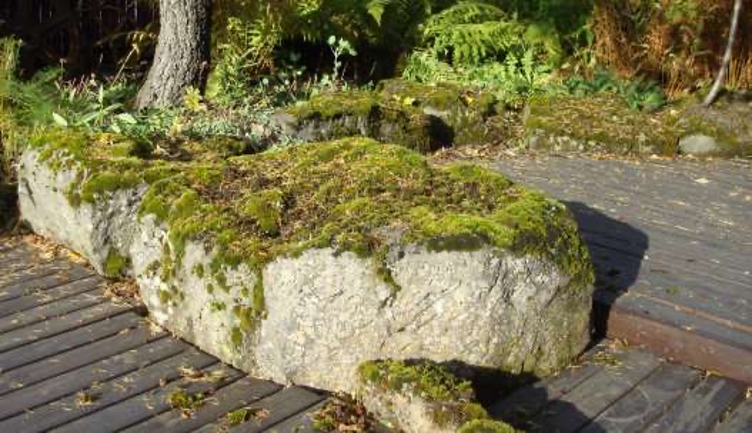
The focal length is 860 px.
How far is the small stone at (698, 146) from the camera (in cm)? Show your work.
Edge pixels: (678, 146), (717, 143)
True size ≈ 31.7 cm
Size in pixels = √((717 - 678)² + (146 - 143)²) = 39 px
Distance = focal length × true size / size in pixels = 860 × 31.7 / 39 = 699.0 cm
